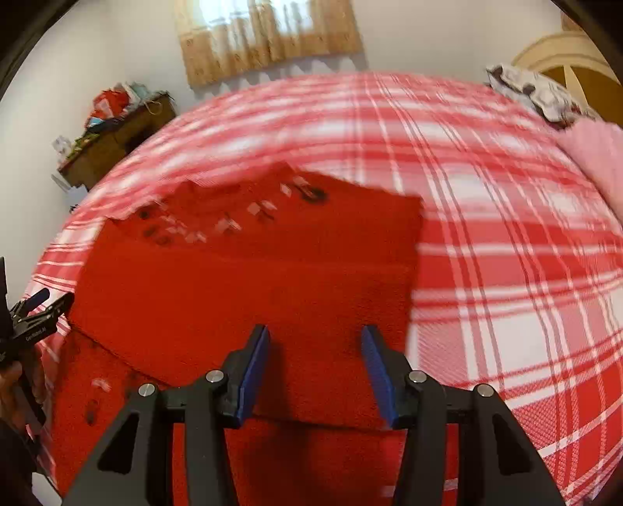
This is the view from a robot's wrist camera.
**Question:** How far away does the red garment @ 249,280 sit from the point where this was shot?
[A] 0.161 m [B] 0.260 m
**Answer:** A

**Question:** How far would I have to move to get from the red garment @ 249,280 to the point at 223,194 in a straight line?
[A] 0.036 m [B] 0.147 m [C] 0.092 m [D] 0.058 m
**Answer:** B

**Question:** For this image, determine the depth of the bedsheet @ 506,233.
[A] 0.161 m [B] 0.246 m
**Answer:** A

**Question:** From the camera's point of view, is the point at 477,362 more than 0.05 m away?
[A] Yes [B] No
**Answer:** A

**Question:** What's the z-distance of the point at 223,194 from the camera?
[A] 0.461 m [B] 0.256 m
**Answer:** B

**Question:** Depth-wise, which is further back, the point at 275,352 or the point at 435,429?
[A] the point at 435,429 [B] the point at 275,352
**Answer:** B

